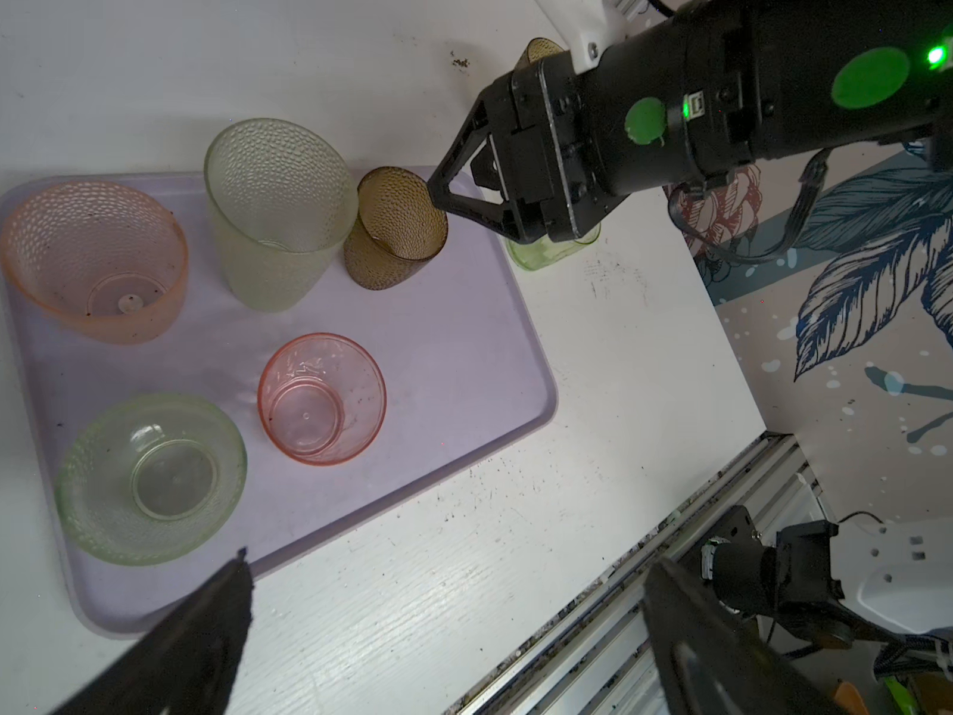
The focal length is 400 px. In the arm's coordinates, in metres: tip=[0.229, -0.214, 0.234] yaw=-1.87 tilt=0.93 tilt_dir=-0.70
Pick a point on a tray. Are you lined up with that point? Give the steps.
Tray: at (435, 347)
Going straight down, the gripper lands at: (292, 535)
Error right in the image ≈ 0.107 m
Error up in the image ≈ 0.146 m
Image right, in the arm's axes = (cos(yaw), sin(yaw)) = (cos(-1.87), sin(-1.87)) = (-0.295, -0.956)
Image up, in the arm's axes = (-sin(yaw), cos(yaw)) = (0.956, -0.295)
Move = error right × image right + error up × image up = 0.107 × (-0.295, -0.956) + 0.146 × (0.956, -0.295) = (0.108, -0.145) m
New position = tip + move = (0.229, -0.214) + (0.108, -0.145) = (0.337, -0.359) m
Distance to move = √(0.108² + (-0.145)²) = 0.181 m
Lined up (within 0.02 m)? 0.181 ≥ 0.02, so no
